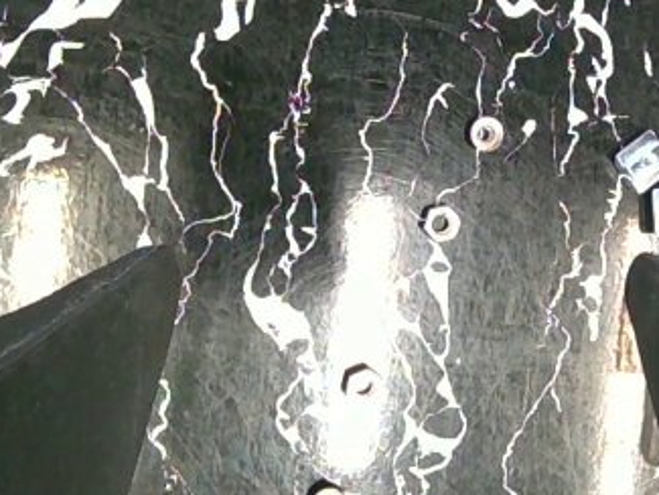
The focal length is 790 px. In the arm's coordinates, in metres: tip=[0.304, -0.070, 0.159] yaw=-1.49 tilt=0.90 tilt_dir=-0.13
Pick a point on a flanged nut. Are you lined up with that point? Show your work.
Flanged nut: pixel (487, 130)
Where the gripper would land if lowered straight down: (301, 224)
Gap right in the picture ≈ 0.071 m
Gap up in the picture ≈ 0.036 m
Picture right, in the arm's axes = (cos(yaw), sin(yaw)) = (cos(-1.49), sin(-1.49)) = (0.081, -0.997)
Picture up, in the arm's axes = (-sin(yaw), cos(yaw)) = (0.997, 0.081)
Move = gap right · picture right + gap up · picture up = 0.071 · (0.081, -0.997) + 0.036 · (0.997, 0.081) = (0.042, -0.068) m
Target = tip + move = (0.304, -0.070) + (0.042, -0.068) = (0.346, -0.138) m
Distance to move = √(0.042² + (-0.068)²) = 0.080 m
Lined up (within 0.02 m)? 0.080 ≥ 0.02, so no
